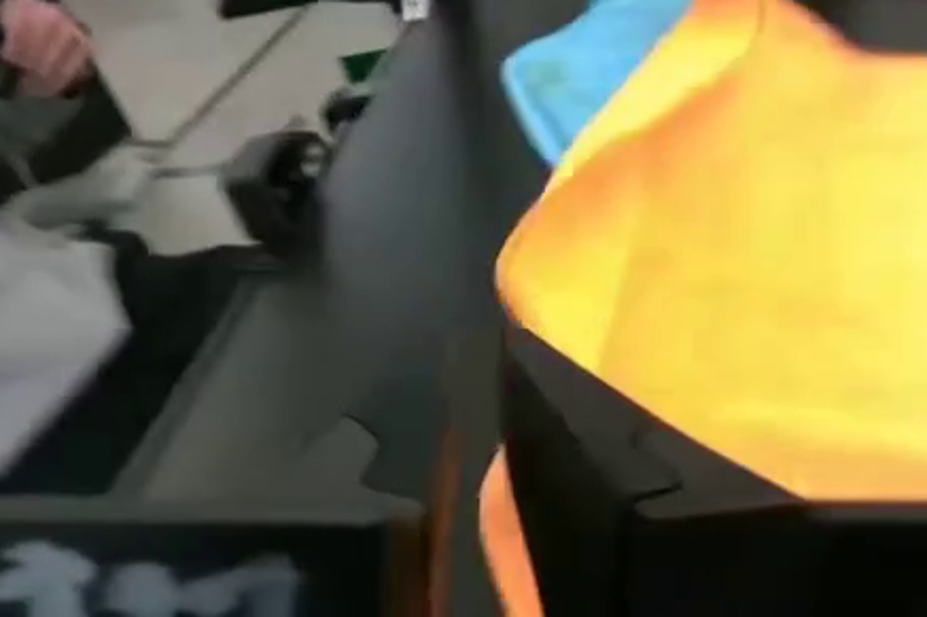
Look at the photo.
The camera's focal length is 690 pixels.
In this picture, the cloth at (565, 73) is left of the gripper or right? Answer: Right.
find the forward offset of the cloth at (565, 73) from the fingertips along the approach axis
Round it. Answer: Around 13 in.
